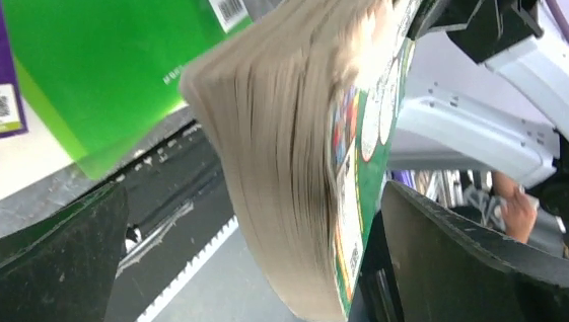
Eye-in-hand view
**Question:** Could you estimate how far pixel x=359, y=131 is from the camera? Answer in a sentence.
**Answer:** The depth is 152 mm.

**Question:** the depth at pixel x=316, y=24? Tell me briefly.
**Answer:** Approximately 118 mm.

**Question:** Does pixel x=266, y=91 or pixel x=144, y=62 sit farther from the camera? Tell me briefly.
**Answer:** pixel x=144, y=62

